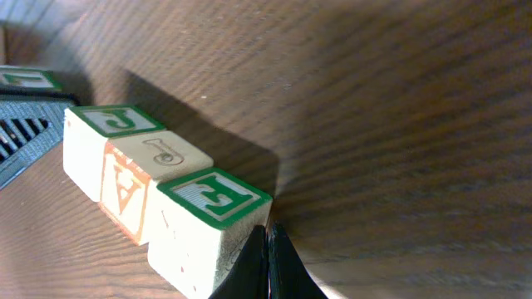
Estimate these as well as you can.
Measured sideways from the fingers, the position of the green-bordered block @ [95, 124] is 65 mm to the left.
For the fingertips to be even with the green-bordered block @ [95, 124], the arm must advance 26 mm.
